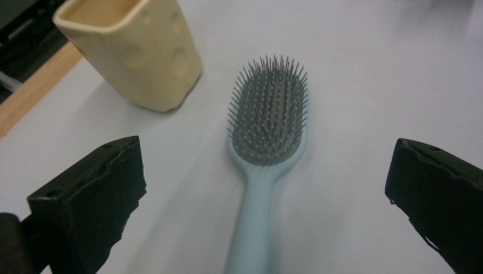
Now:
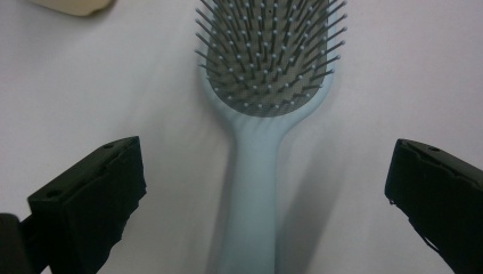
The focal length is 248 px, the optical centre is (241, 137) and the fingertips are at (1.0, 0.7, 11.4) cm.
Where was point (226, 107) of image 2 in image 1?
[242, 161]
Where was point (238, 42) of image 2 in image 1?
[249, 124]
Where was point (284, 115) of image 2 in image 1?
[276, 165]
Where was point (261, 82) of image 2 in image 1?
[263, 146]
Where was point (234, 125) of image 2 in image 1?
[246, 171]
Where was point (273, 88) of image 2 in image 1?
[269, 148]
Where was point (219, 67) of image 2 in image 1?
[238, 138]
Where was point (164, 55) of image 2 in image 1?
[207, 133]
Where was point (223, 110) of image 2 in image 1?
[240, 162]
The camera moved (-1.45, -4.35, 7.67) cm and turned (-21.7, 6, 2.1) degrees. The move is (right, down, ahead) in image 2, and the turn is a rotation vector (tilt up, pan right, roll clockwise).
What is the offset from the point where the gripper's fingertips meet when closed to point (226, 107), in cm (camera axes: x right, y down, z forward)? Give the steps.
Same point in image 1: (242, 161)
Lens distortion: small
Corrected for the turn = (242, 161) rotated by (21.7, -6, -2.1) degrees = (214, 65)
Parallax in y = 65 - 107 = -42 px
Pixels from centre = 65 - 137 = -72 px
Depth = (focal length · move down - pixels from centre · move ahead) / parallax = (248 · (-4.35) - (-72) · 7.67) / (-42) = (-1078.8 - (-552.24)) / (-42) = -526.56 / (-42) = 12.5 cm
Right of the camera = (x - centre x) · depth / focal length = (226 - 241) · 12.5 / 248 = -0.8 cm
Down from the camera = (y - centre y) · depth / focal length = (107 - 137) · 12.5 / 248 = -1.5 cm
From the fingertips = (right, down, depth) - fingertips = (-0.8, -1.5, 12.5) - (1.0, 0.7, 11.4) = (-1.8, -2.2, 1.1) cm
Would the fingertips close on that exact spot? no
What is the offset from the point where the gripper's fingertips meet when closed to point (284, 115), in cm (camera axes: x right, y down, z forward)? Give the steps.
Same point in image 1: (276, 165)
Lens distortion: small
Corrected for the turn = (276, 165) rotated by (21.7, -6, -2.1) degrees = (249, 69)
Parallax in y = 69 - 115 = -46 px
Pixels from centre = 69 - 137 = -68 px
Depth = (focal length · move down - pixels from centre · move ahead) / parallax = (248 · (-4.35) - (-68) · 7.67) / (-46) = (-1078.8 - (-521.56)) / (-46) = -557.24 / (-46) = 12.1 cm
Right of the camera = (x - centre x) · depth / focal length = (284 - 241) · 12.1 / 248 = 2.1 cm
Down from the camera = (y - centre y) · depth / focal length = (115 - 137) · 12.1 / 248 = -1.1 cm
From the fingertips = (right, down, depth) - fingertips = (2.1, -1.1, 12.1) - (1.0, 0.7, 11.4) = (1.1, -1.8, 0.7) cm
Would the fingertips close on that exact spot? maybe
